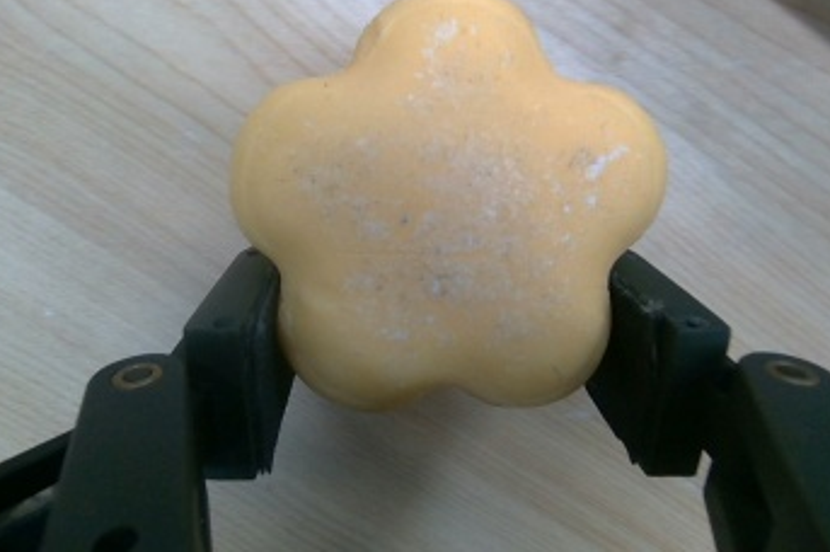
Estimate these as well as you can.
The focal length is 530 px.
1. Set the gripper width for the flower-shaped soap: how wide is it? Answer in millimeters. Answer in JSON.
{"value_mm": 60}
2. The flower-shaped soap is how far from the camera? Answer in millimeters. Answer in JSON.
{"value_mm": 71}
